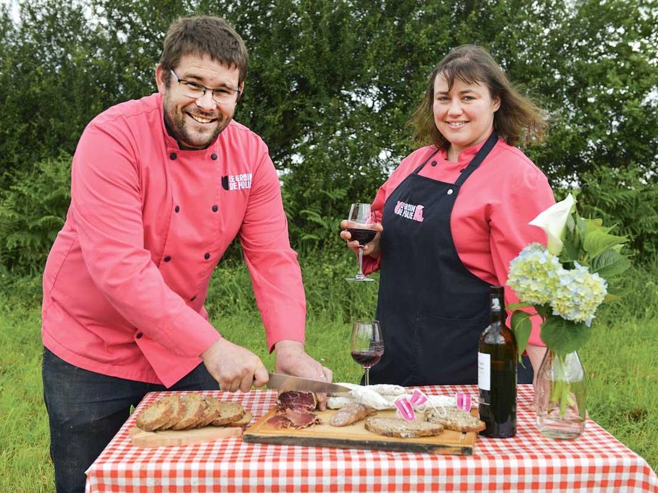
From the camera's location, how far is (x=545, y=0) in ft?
26.4

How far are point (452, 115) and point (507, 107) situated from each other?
0.94ft

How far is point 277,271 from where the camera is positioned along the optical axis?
2.84 metres

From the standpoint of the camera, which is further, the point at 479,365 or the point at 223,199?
the point at 223,199

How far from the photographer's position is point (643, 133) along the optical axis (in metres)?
7.79

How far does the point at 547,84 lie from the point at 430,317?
592 cm

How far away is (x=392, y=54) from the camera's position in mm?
7797

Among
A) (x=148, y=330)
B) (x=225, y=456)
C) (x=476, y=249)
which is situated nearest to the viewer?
(x=225, y=456)

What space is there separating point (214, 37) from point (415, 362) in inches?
60.1

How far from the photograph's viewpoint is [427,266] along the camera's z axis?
2.84 meters

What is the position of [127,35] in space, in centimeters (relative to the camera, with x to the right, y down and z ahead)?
(-241, -254, 820)

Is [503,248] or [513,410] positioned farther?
[503,248]

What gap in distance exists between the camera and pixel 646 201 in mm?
7498

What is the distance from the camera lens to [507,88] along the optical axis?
2937mm

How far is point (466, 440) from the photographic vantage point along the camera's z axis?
6.21 ft

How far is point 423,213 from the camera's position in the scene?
9.44 ft

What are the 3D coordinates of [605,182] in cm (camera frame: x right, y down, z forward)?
(307, -72, 754)

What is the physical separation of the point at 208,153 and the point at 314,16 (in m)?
5.46

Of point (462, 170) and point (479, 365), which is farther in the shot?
point (462, 170)

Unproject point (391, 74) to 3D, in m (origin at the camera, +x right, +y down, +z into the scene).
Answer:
(0.71, -1.96, 7.73)

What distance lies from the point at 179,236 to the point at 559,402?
1.45 m

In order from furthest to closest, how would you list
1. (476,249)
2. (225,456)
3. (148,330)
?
(476,249)
(148,330)
(225,456)

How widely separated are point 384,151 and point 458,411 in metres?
5.79
